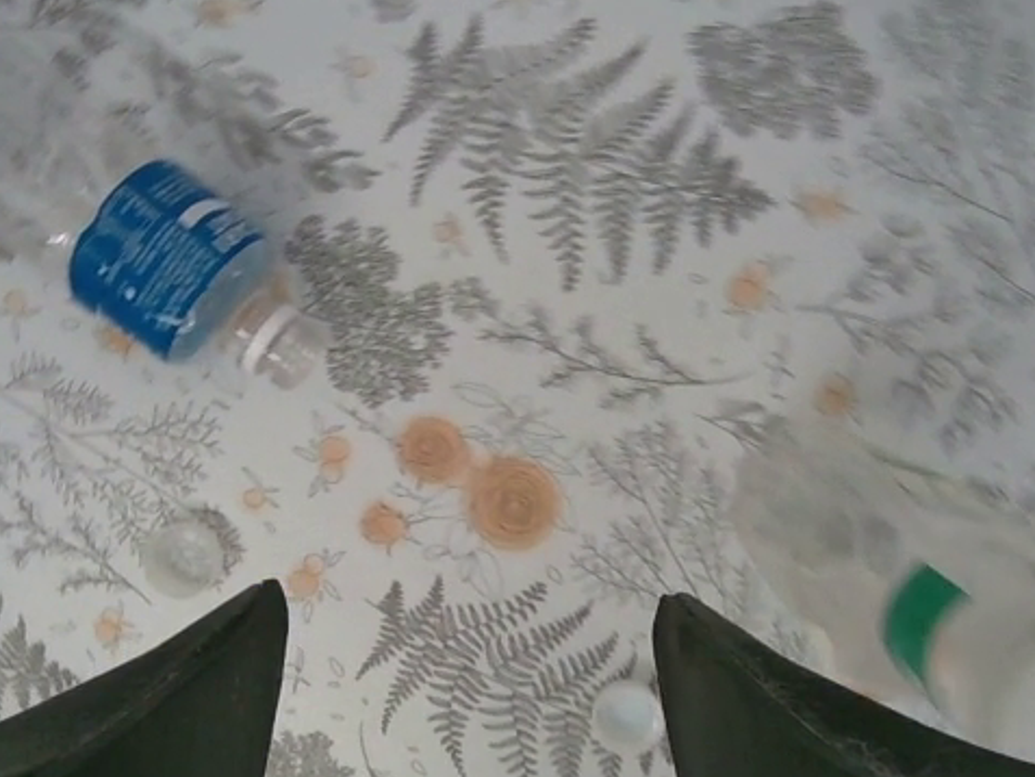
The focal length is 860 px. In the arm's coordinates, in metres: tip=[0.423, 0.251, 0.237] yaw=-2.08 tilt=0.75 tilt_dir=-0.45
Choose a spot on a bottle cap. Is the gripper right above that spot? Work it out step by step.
Bottle cap: pixel (625, 717)
Where the gripper would land: (505, 481)
Offset right in the image ≈ 0.055 m
Offset up in the image ≈ -0.106 m
Image right, in the arm's axes = (cos(yaw), sin(yaw)) = (cos(-2.08), sin(-2.08)) = (-0.487, -0.873)
Image up, in the arm's axes = (-sin(yaw), cos(yaw)) = (0.873, -0.487)
Move = offset right × image right + offset up × image up = 0.055 × (-0.487, -0.873) + (-0.106) × (0.873, -0.487) = (-0.119, 0.004) m
New position = tip + move = (0.423, 0.251) + (-0.119, 0.004) = (0.304, 0.255) m
Distance to move = √((-0.119)² + 0.004²) = 0.119 m
Lined up (within 0.02 m)? 0.119 ≥ 0.02, so no
